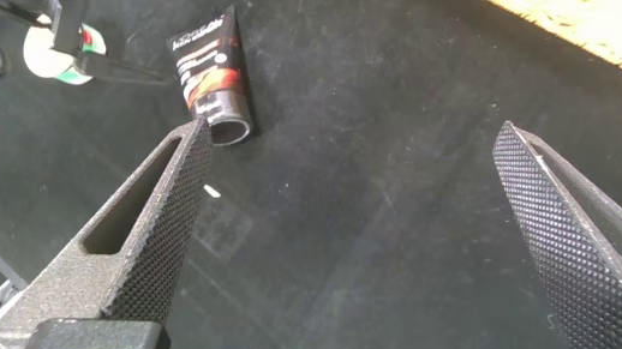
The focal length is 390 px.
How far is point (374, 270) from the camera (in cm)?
31.9
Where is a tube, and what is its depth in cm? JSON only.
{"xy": [213, 70], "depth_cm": 33.3}
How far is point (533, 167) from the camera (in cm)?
10.9
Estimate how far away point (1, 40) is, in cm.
43.8
